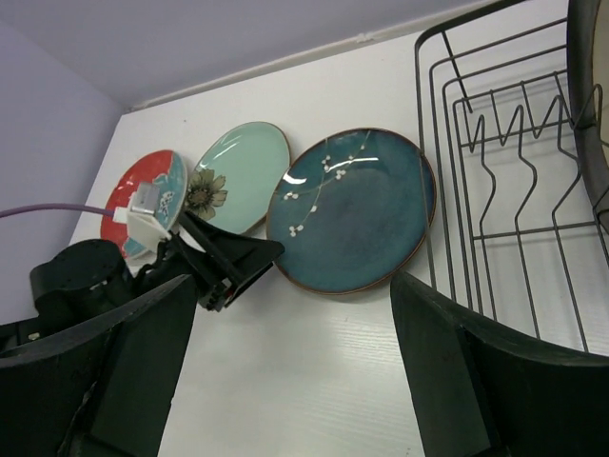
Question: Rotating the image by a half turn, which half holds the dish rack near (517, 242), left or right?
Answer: left

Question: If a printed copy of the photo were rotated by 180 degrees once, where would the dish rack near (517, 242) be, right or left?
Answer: left

